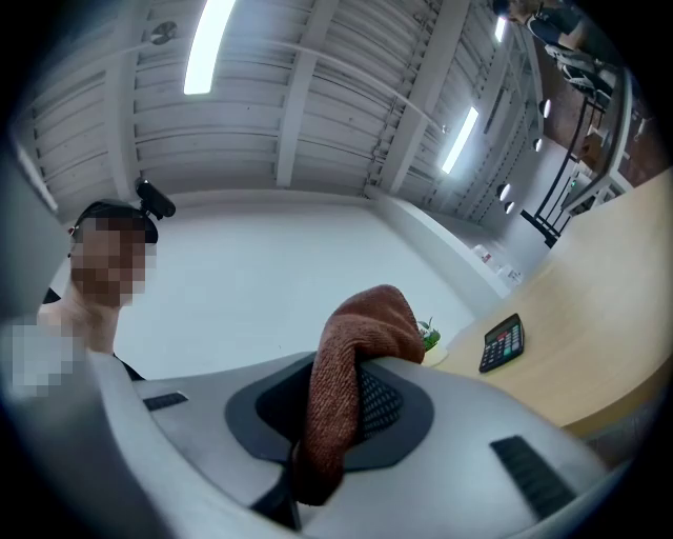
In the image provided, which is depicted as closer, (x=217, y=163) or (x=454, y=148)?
(x=217, y=163)

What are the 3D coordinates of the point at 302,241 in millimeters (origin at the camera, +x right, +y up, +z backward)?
(-252, 206, -1201)

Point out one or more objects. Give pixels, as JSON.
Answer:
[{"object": "rust-brown terry cloth", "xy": [362, 322]}]

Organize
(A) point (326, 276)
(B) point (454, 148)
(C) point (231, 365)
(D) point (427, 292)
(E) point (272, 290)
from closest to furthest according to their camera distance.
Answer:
(C) point (231, 365)
(E) point (272, 290)
(A) point (326, 276)
(D) point (427, 292)
(B) point (454, 148)

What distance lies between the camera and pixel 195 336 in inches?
20.69

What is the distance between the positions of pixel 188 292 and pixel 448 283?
6.616 feet

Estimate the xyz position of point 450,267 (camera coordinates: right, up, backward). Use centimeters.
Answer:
(117.6, 0.3, -140.2)

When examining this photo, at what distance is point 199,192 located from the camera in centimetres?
113.0

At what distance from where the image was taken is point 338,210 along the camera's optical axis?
183.0cm

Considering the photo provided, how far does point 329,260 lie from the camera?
1.127 m

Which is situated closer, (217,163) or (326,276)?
(326,276)

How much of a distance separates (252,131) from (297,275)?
5.417 feet

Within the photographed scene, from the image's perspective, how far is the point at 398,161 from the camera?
1.948 meters

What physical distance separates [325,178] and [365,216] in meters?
0.792

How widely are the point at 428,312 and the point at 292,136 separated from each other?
1950mm

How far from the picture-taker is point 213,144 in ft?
3.783

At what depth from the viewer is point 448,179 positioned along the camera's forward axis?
2889mm

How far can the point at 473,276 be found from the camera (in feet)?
3.968
